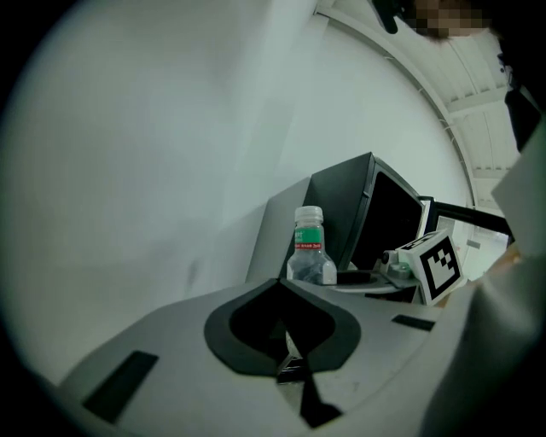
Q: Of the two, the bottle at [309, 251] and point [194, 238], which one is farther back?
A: Point [194, 238] sits farther back.
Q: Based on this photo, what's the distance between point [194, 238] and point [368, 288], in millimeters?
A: I'd say 566 mm.
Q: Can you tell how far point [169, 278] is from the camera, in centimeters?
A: Around 46.2 cm.
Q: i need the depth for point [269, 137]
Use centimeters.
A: It's roughly 49.0 cm from the lens.
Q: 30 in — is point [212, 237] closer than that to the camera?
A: Yes
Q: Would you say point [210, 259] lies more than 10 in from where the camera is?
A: Yes
